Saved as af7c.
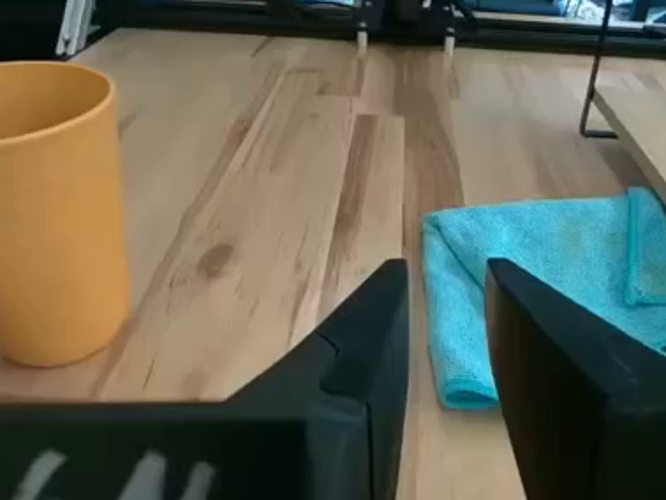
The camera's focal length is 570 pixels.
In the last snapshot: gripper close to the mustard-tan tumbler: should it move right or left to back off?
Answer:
Right
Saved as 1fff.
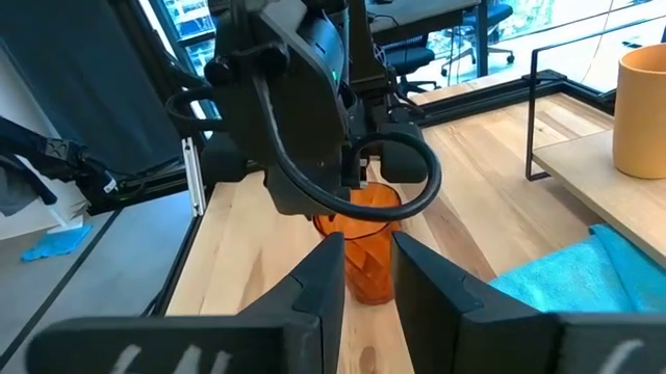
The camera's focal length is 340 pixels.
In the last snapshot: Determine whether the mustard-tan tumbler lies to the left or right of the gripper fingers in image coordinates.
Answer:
Right
